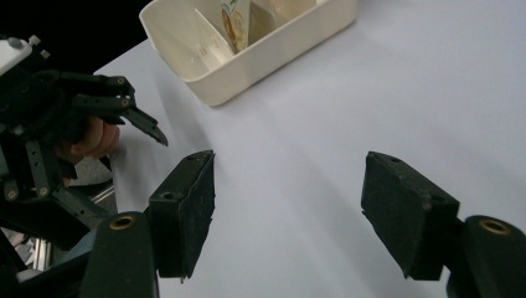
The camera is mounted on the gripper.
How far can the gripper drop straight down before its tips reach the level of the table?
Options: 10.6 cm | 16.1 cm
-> 10.6 cm
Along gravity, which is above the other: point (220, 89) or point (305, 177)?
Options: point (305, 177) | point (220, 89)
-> point (220, 89)
